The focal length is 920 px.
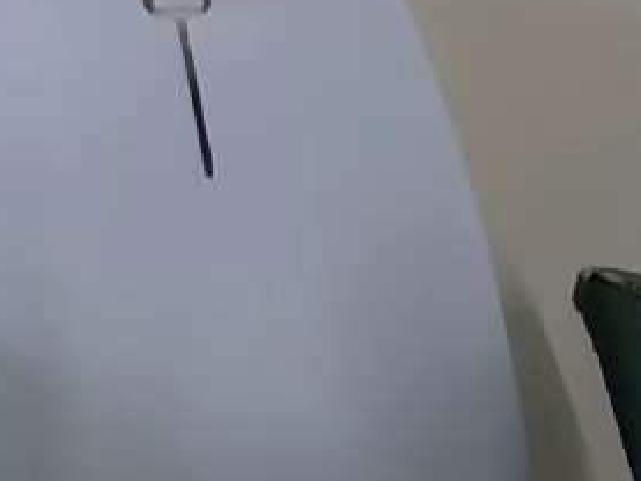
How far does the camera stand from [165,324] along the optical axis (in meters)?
0.08

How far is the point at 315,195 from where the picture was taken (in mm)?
94

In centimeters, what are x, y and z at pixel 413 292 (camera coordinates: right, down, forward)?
(0.9, 0.5, 9.2)

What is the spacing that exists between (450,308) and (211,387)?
0.085 ft

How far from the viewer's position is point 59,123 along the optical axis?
92 mm

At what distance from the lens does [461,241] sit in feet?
0.31

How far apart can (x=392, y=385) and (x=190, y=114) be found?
35 mm

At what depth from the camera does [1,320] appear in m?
0.08

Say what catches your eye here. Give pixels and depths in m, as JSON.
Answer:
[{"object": "mouse", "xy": [211, 343], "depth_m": 0.084}]

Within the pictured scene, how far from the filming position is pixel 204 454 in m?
0.08

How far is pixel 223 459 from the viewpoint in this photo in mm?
80

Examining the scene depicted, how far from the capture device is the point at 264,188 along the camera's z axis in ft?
0.31

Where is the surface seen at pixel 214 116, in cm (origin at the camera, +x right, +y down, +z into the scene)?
(-1.2, -1.3, 9.6)
